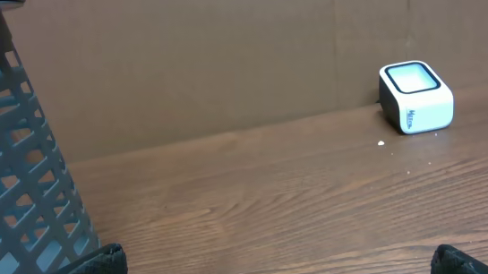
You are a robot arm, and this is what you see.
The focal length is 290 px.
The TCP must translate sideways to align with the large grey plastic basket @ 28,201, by 196 millimetres left.
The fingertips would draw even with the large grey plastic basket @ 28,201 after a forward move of 119 millimetres.
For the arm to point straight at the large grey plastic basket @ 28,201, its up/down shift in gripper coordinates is 60 millimetres down.
